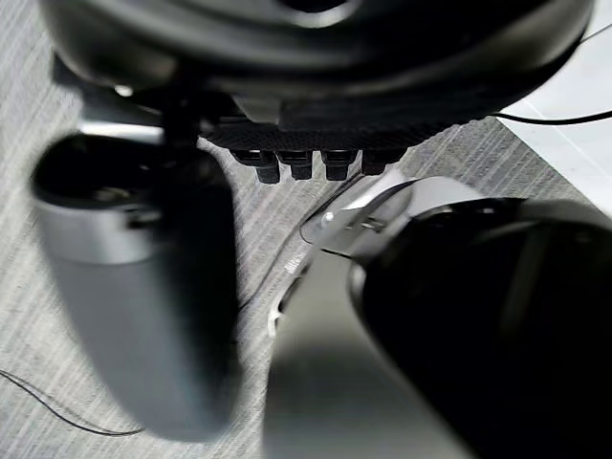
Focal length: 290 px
The estimated depth of the spot at pixel (249, 307) from the camera is 652 mm.
The distance between the lens and the spot at pixel (599, 94) is 346 mm.
The distance from the camera to the spot at pixel (256, 220) comes out to 625 mm.
Straight-line distance, the spot at pixel (249, 307) to the spot at pixel (256, 220): 197 mm.
Of the spot at pixel (242, 137) and the spot at pixel (181, 52), the one with the larger depth is the spot at pixel (242, 137).
Seen from the camera, the spot at pixel (372, 404) lies at a depth of 70 mm.
The spot at pixel (346, 154) has a depth from the camera of 113 mm.
